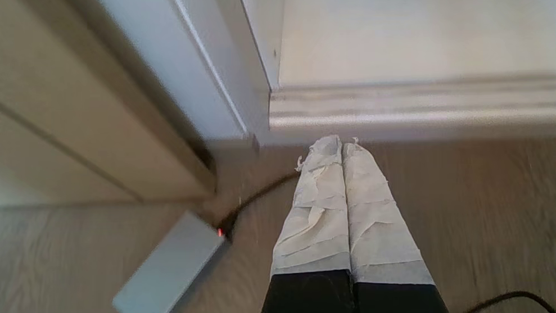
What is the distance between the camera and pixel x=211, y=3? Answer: 18.6 inches
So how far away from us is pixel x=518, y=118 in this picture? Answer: 27.1 inches
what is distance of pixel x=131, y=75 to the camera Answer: 22.7 inches
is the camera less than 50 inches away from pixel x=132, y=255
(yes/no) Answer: yes
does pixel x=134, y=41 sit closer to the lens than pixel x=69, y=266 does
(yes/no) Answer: yes
